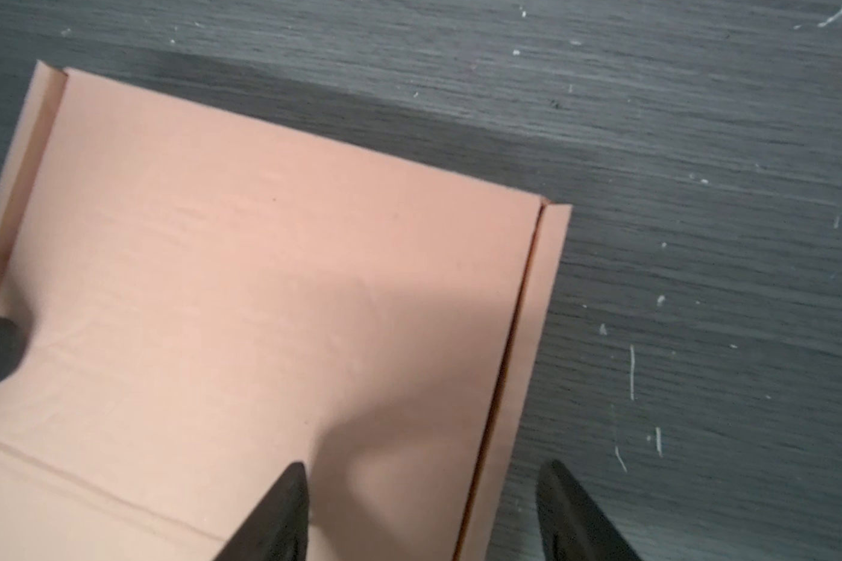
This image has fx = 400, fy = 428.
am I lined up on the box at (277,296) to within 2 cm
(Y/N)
N

